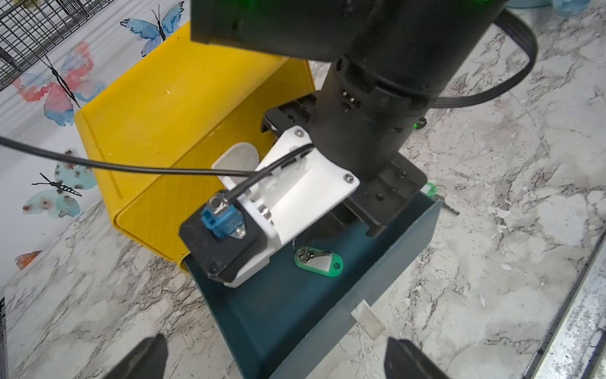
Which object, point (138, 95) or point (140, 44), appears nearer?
point (138, 95)

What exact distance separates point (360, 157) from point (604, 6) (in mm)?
550

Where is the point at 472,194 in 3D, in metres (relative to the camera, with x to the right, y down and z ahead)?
(0.194, 0.005, 0.353)

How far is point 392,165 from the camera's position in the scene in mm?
170

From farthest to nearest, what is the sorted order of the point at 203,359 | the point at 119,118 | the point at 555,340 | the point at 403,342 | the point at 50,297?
the point at 50,297, the point at 203,359, the point at 555,340, the point at 119,118, the point at 403,342

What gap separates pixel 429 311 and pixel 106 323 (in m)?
0.439

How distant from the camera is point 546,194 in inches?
13.08

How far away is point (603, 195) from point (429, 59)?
33.4 cm

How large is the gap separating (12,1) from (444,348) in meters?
0.715

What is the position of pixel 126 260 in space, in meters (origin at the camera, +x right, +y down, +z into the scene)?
(-0.304, 0.113, 0.449)

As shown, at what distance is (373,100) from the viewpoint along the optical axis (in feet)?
0.397

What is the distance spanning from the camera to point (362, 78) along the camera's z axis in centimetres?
12.2

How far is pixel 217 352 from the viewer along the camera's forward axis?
33.0 cm

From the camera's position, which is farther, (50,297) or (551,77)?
(50,297)

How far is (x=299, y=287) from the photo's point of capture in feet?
0.883

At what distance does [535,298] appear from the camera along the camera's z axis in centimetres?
28.6

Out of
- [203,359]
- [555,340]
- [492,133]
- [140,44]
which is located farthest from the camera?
[140,44]

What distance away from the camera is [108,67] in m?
0.524

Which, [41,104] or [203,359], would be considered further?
[41,104]

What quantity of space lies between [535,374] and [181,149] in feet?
1.114

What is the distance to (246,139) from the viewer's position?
0.221 metres

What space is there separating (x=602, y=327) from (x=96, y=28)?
785mm

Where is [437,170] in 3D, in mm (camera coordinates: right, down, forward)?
(169, -23, 382)
